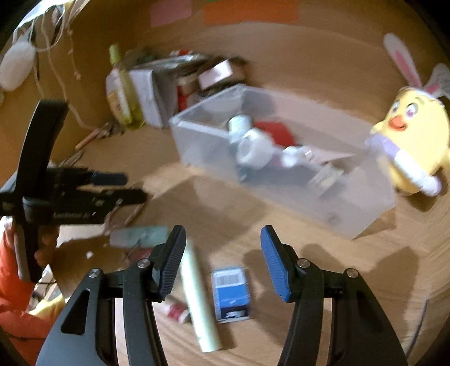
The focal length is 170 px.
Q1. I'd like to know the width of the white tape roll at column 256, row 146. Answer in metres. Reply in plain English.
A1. A grasp on the white tape roll at column 256, row 146 requires a jaw opening of about 0.034 meters.

